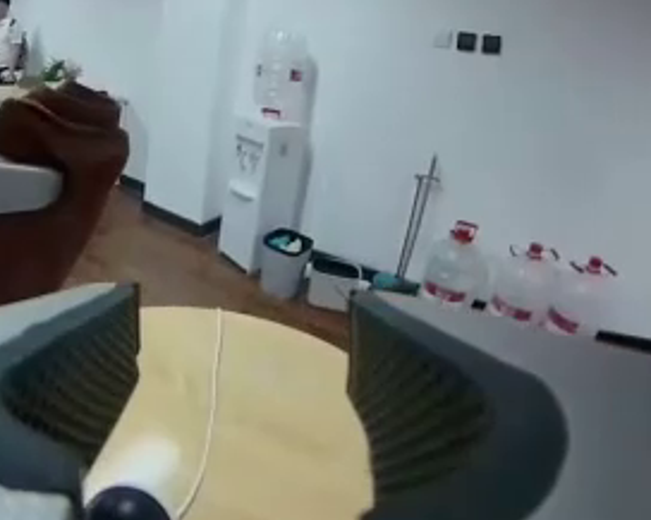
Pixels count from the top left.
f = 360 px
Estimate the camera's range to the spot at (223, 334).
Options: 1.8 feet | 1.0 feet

1.8 feet

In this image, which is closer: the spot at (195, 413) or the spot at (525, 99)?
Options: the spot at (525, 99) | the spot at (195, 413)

the spot at (195, 413)

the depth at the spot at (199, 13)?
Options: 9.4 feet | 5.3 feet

5.3 feet

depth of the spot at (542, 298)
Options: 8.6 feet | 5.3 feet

5.3 feet

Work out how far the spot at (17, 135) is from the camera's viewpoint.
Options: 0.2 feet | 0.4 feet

0.4 feet

